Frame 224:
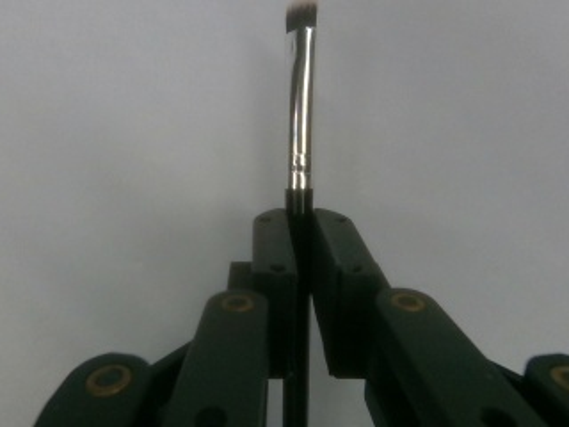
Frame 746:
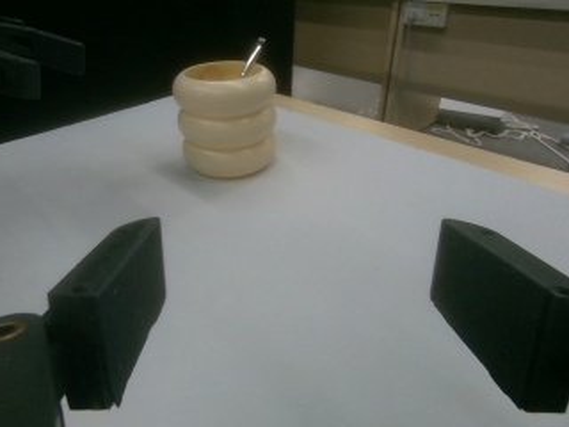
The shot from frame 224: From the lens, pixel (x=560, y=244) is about 139 millimetres away.
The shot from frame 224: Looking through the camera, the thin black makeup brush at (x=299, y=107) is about 95 millimetres away.
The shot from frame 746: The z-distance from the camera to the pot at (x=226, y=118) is 363 millimetres.
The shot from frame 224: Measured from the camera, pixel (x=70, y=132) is 129 millimetres away.
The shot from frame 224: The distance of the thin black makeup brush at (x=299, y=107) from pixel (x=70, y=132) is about 85 millimetres.
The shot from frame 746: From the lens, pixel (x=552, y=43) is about 1390 millimetres away.
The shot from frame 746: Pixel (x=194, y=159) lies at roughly 396 millimetres from the camera.
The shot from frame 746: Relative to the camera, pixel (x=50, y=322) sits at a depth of 63 millimetres.
